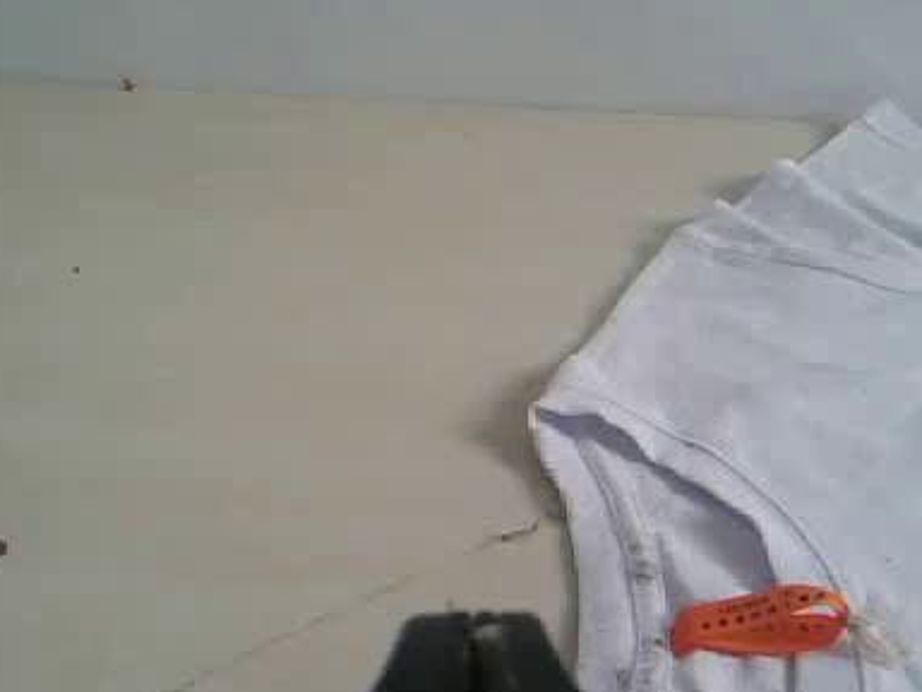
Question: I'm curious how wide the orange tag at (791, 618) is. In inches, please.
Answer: 0.7

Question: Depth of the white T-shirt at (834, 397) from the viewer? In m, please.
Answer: 0.448

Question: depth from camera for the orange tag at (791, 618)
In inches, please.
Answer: 13.3

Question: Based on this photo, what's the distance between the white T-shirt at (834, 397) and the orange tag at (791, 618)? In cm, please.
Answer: 13.5

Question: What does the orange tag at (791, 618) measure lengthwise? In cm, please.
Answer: 4.8

